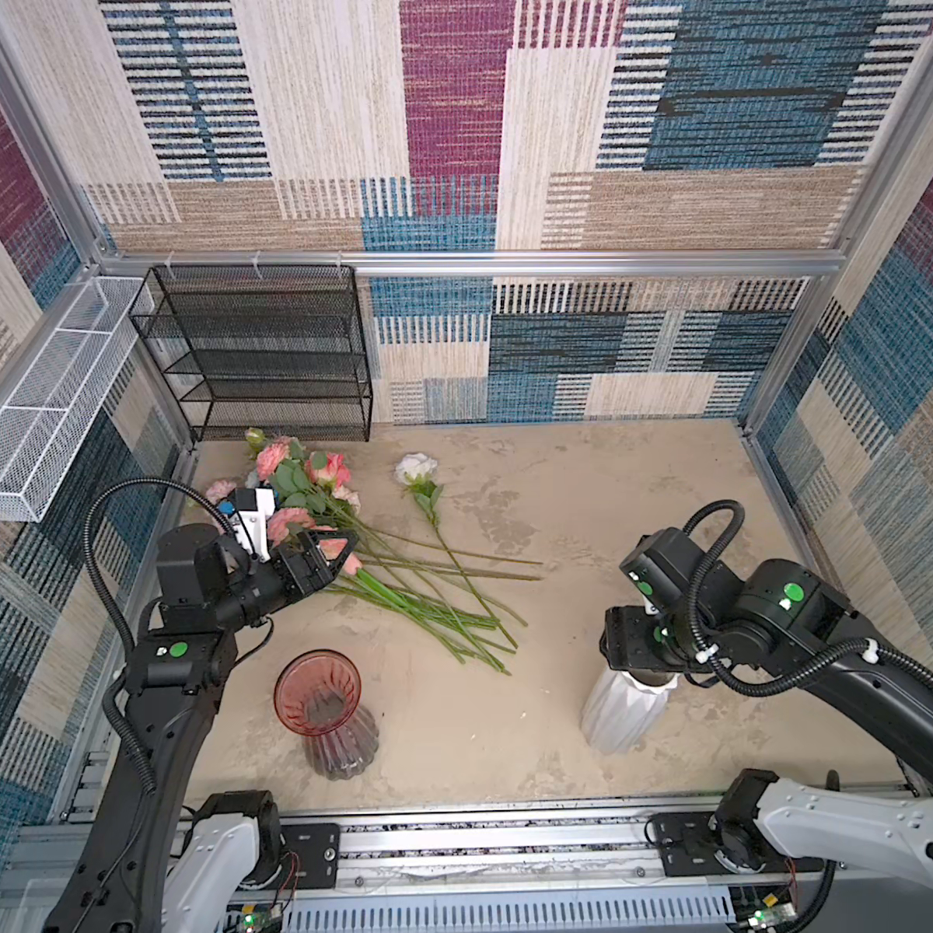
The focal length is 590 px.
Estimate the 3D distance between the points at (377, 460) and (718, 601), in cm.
77.7
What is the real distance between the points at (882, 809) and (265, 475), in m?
0.886
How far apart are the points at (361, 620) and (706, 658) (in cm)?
59.2
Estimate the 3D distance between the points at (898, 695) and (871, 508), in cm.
62.9
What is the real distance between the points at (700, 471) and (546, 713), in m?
0.600
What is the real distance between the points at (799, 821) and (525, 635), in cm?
42.9
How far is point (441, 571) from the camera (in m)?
0.976
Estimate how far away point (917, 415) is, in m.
0.837
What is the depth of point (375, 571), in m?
0.998
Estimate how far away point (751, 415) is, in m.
1.254
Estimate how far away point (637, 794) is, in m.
0.810
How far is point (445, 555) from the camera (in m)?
1.013
